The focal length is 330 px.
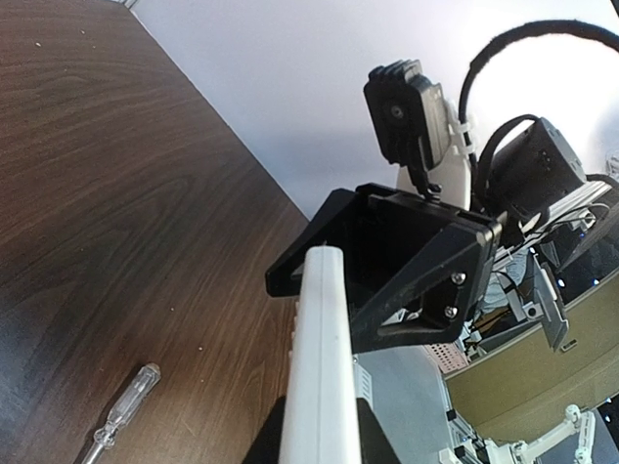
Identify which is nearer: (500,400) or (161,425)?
(161,425)

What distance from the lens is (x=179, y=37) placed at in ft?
1.918

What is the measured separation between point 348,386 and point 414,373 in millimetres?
701

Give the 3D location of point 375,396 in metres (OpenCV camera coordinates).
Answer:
(0.104, 0.259, 0.468)

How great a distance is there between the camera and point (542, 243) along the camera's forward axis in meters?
0.659

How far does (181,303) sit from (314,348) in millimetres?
230

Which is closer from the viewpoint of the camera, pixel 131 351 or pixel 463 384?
pixel 131 351

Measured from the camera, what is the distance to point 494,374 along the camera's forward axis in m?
2.349

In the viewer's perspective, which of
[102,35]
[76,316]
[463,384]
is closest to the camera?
[76,316]

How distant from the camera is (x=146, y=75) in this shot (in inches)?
17.46

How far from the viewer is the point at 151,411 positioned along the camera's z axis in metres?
0.190

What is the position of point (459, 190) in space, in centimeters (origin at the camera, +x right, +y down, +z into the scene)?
(9.3, -2.6, 19.0)

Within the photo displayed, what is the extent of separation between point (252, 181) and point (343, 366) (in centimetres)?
50.7

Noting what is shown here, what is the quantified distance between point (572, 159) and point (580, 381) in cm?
272.6

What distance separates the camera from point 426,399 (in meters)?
0.648

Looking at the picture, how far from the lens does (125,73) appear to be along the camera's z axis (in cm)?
39.6

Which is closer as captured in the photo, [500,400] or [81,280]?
[81,280]

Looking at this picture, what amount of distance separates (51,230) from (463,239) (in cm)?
27.6

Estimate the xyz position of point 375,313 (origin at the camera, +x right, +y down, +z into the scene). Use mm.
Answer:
(27, 34, 131)

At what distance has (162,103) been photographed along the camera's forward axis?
44.6cm

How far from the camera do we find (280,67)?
0.606 m

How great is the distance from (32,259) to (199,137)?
1.170ft

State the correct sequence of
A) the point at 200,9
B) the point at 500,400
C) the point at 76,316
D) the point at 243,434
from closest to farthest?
1. the point at 76,316
2. the point at 243,434
3. the point at 200,9
4. the point at 500,400
